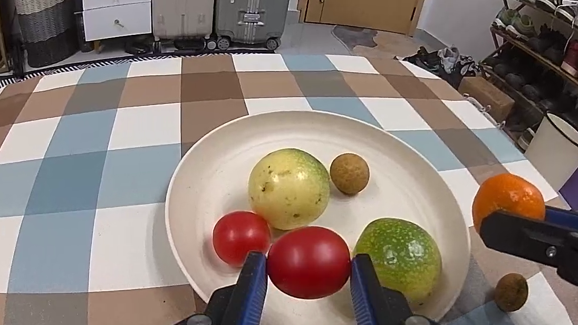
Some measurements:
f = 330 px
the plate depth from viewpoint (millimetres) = 213
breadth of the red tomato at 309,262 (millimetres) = 31
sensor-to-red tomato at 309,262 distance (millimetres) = 114
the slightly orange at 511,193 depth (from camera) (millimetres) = 138
